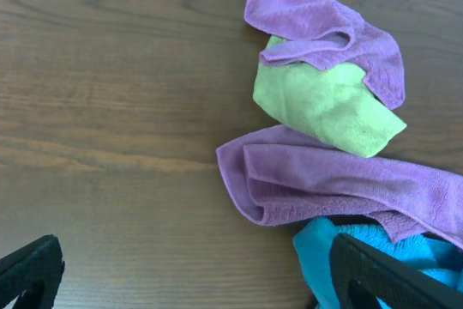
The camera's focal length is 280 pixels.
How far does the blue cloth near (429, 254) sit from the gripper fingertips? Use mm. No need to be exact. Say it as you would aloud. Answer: Three hundred twenty-five millimetres.
